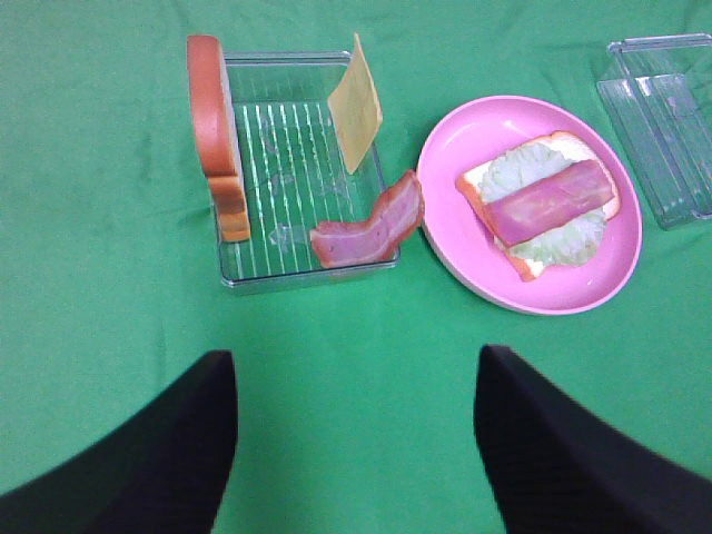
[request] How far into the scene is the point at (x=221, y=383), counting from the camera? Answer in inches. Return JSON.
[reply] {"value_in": 4.2}
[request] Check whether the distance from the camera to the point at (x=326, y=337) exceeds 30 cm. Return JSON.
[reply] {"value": true}
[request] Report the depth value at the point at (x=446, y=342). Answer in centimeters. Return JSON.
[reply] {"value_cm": 44.6}
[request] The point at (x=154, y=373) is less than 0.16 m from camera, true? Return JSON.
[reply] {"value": false}
